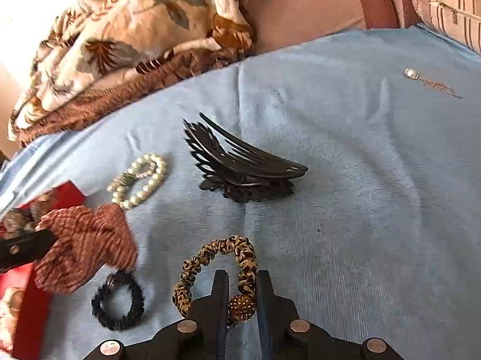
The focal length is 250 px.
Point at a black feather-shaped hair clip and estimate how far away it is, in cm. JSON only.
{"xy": [248, 174], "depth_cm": 18.6}
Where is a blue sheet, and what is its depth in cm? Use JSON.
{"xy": [418, 233], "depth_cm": 13.5}
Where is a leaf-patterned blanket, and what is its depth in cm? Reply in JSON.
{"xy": [173, 22], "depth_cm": 36.5}
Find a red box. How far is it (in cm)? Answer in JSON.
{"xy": [73, 198], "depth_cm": 28.0}
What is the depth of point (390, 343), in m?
0.105
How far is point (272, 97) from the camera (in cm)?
29.0
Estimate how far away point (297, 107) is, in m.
0.261
